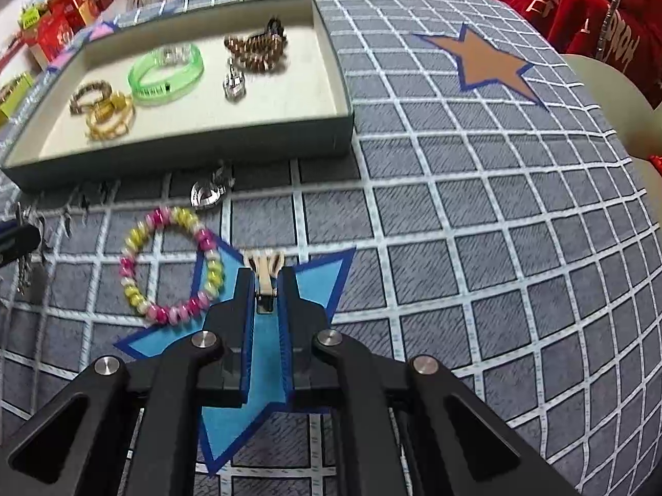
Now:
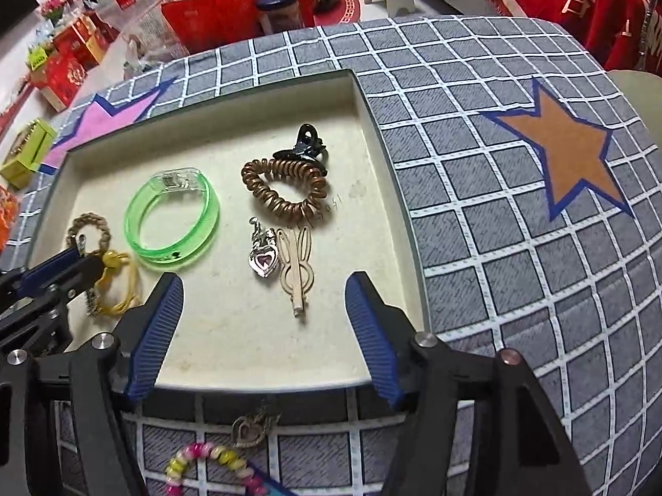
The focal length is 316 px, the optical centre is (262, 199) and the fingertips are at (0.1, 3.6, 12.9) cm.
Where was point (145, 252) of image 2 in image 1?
[143, 87]
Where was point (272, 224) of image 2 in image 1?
[242, 71]
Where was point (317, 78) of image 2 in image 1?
out of view
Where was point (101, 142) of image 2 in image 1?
[112, 37]
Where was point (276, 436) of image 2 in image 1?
[229, 201]
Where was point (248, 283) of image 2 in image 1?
[219, 104]
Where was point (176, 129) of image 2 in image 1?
[175, 29]
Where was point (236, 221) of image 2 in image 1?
[215, 74]
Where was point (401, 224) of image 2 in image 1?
[337, 76]
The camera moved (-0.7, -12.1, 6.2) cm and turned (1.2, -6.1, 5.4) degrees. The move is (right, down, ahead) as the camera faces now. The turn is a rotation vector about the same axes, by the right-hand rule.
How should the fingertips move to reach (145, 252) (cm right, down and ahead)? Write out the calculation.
Same point in image 1: (143, 87)
Lens distortion: too large to triangulate
Depth by eye ≈ 20.3 cm
Right of the camera ≈ -8.0 cm
Down from the camera ≈ 3.6 cm
From the fingertips = (right, down, depth) − fingertips = (-8.0, 3.6, 20.3) − (0.1, 3.6, 12.9) = (-8.1, 0.0, 7.4) cm
Would closing now pinch that exact spot? no
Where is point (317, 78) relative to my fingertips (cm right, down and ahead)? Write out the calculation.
Same point in image 1: out of view, so can't triangulate
Depth by eye ≈ 23.1 cm
Right of the camera ≈ 4.3 cm
Down from the camera ≈ -9.5 cm
From the fingertips = (right, down, depth) − fingertips = (4.3, -9.5, 23.1) − (0.1, 3.6, 12.9) = (4.2, -13.1, 10.2) cm
Would closing now pinch that exact spot? no
